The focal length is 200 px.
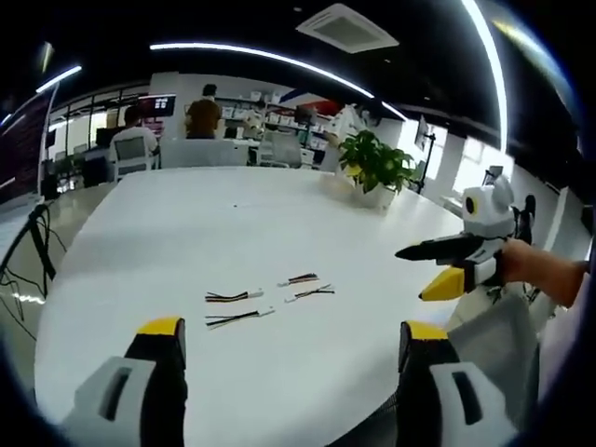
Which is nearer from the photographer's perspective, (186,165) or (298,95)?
(186,165)

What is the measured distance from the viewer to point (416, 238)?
2.092 ft

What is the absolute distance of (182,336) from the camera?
7.6 centimetres

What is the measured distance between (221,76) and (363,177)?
536.6cm

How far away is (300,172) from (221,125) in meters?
2.33

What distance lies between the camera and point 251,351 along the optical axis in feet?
0.68

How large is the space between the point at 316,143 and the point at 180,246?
5.25 meters

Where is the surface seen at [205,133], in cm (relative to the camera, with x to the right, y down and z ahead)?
(-130.7, -137.4, 235.5)

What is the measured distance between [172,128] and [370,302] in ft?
16.46

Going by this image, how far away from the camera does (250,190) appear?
0.74 meters

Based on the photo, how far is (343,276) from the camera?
383 millimetres

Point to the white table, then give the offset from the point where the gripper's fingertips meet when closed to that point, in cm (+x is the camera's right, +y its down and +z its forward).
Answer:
[186,233], offset (-25.0, -4.2, 27.8)

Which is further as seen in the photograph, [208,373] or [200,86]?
[200,86]

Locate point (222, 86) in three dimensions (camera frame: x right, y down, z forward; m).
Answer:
(-1.961, -3.776, 3.875)

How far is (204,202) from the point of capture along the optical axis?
566 millimetres

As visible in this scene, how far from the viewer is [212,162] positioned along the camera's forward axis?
104.0 cm

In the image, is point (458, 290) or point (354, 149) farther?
point (354, 149)

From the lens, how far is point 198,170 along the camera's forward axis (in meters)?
0.89
